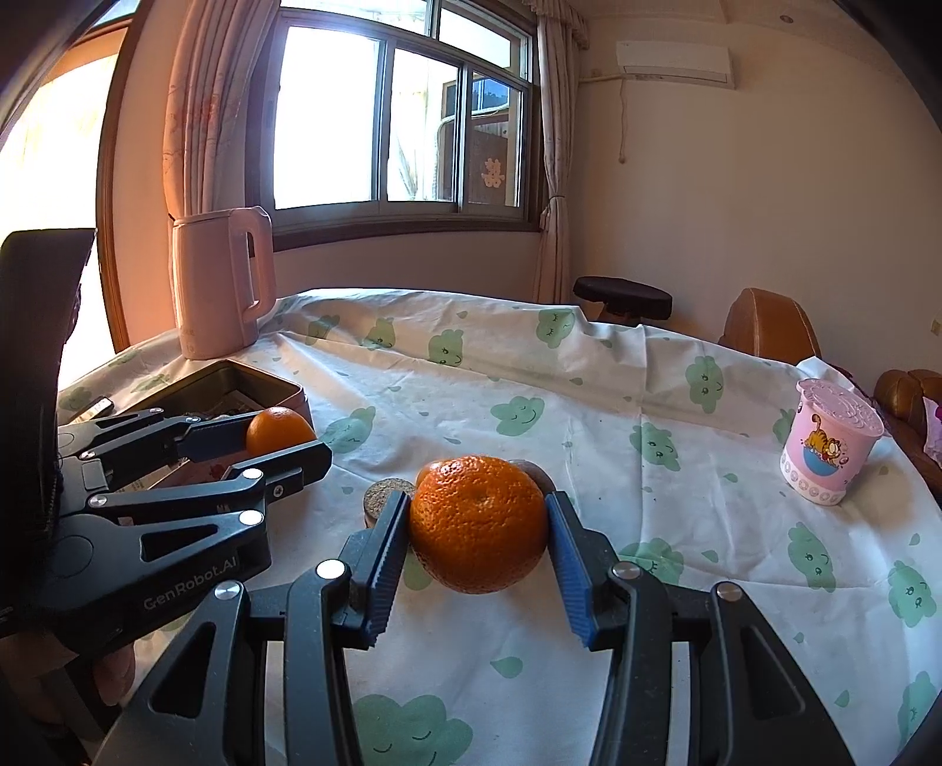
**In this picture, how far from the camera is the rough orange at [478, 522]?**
The camera is 10.0cm from the rough orange at [478, 522].

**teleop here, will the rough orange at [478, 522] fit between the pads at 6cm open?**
Yes.

